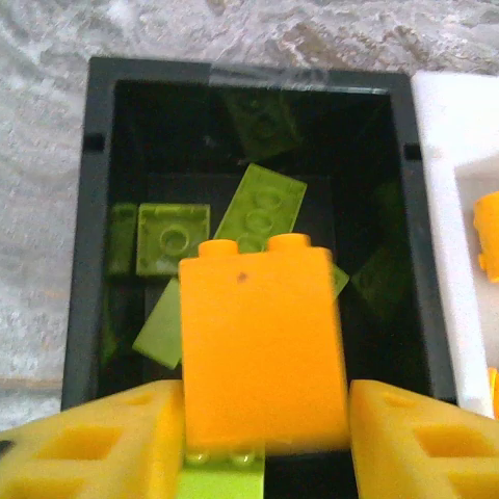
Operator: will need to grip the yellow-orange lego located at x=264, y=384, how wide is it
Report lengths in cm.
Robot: 3.4 cm
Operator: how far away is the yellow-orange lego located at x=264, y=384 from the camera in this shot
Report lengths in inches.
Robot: 3.4 in
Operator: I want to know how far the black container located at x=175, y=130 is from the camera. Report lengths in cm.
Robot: 17.2 cm
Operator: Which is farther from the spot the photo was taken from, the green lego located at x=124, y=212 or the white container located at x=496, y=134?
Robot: the white container
